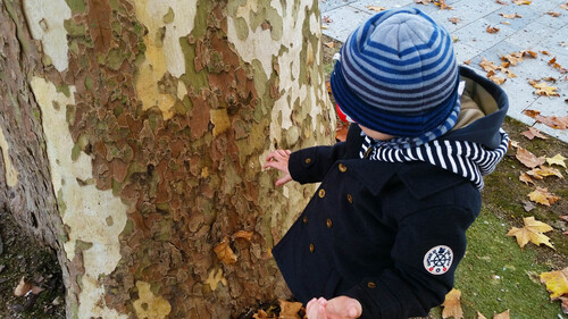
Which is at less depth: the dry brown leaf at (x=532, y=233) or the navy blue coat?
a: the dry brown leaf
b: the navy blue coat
b
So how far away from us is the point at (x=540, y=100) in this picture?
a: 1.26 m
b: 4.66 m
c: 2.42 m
c
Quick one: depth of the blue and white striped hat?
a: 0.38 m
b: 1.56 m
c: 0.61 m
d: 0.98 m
d
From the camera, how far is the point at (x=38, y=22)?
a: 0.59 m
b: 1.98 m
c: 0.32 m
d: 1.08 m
d
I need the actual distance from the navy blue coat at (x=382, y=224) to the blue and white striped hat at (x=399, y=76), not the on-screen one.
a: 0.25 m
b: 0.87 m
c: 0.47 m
a
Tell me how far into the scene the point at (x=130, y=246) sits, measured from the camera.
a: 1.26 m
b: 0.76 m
a
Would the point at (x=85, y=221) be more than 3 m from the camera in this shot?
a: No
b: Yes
a
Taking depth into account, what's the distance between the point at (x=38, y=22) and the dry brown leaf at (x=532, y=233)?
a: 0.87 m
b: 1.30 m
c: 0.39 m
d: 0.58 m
b
